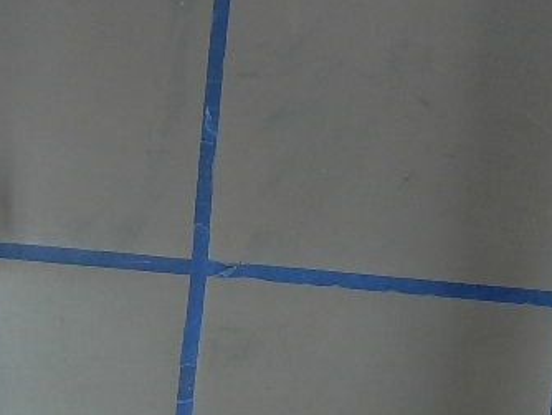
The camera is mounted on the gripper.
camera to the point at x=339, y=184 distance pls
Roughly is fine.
About 19 inches.
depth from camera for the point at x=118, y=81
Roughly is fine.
About 18 inches.
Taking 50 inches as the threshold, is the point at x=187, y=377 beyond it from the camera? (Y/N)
N.
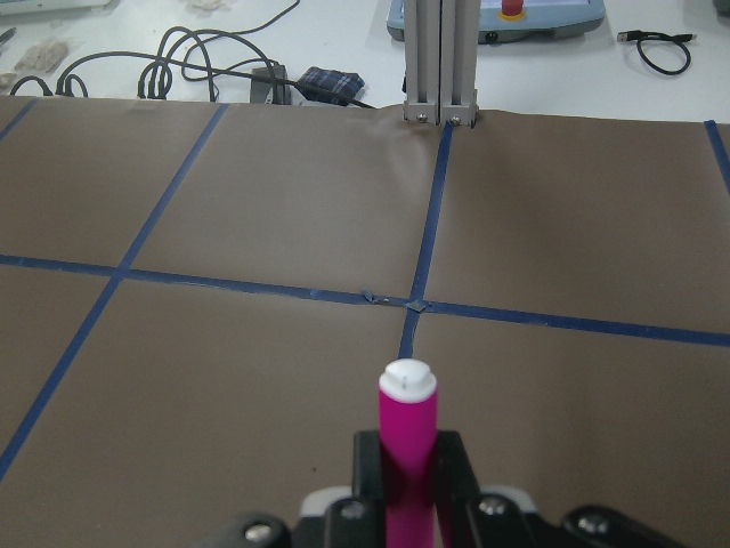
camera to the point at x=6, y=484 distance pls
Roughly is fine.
About 14 inches.
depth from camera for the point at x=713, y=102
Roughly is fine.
About 24 inches.
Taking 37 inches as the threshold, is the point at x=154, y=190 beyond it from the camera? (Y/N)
N.
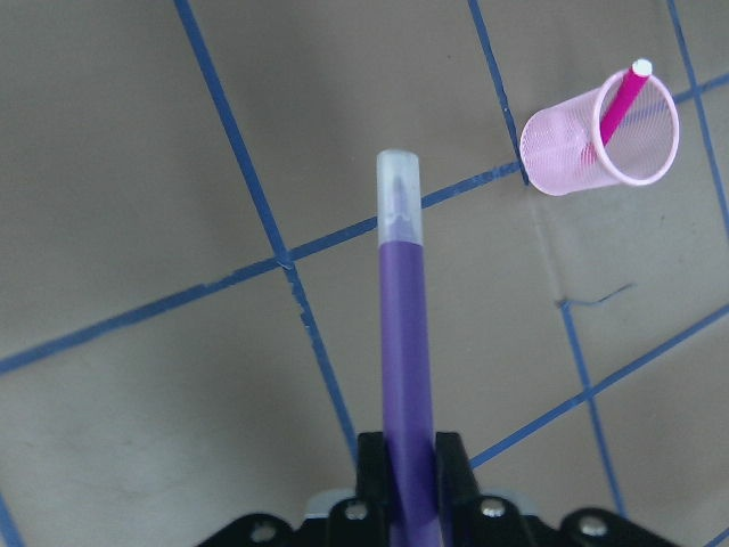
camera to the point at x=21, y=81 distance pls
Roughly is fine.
About 14 inches.
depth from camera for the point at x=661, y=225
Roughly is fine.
About 21 inches.
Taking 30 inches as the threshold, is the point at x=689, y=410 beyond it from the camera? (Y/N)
N.
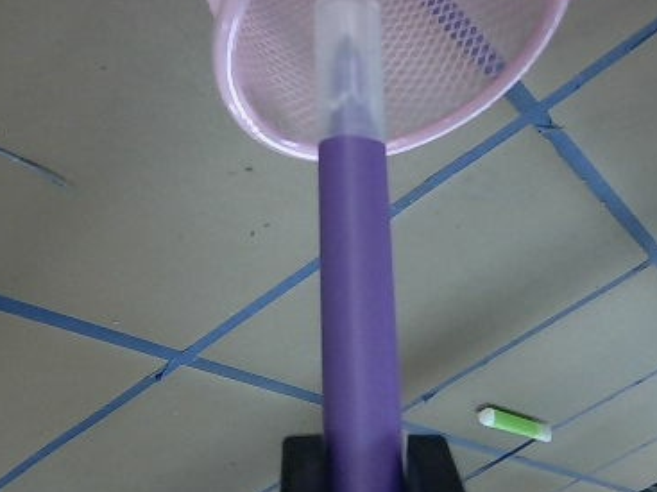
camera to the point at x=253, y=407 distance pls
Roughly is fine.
About 23 inches.
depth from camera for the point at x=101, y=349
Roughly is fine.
About 18 inches.
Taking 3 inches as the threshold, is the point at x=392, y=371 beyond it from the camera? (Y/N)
Y.
